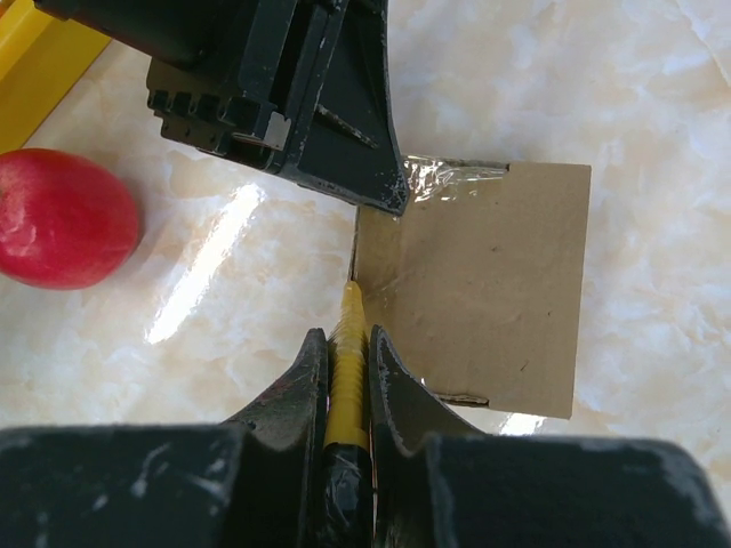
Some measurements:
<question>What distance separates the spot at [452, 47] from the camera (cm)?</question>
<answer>26.2 cm</answer>
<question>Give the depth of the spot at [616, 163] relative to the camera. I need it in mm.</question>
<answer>250 mm</answer>
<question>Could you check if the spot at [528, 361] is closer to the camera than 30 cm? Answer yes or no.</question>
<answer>Yes</answer>
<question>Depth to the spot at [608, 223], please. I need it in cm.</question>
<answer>24.9 cm</answer>
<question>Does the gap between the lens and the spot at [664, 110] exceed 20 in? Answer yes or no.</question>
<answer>No</answer>
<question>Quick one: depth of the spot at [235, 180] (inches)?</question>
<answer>10.9 in</answer>
